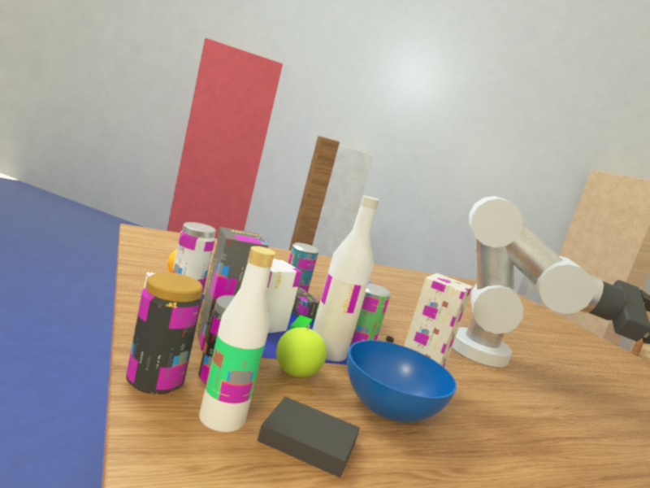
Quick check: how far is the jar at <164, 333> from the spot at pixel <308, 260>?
22.0in
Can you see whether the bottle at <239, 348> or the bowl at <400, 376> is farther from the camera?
The bowl
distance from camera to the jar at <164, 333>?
23.9in
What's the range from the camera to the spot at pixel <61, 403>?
65.3in
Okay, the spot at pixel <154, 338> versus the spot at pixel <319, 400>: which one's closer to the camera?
The spot at pixel <154, 338>
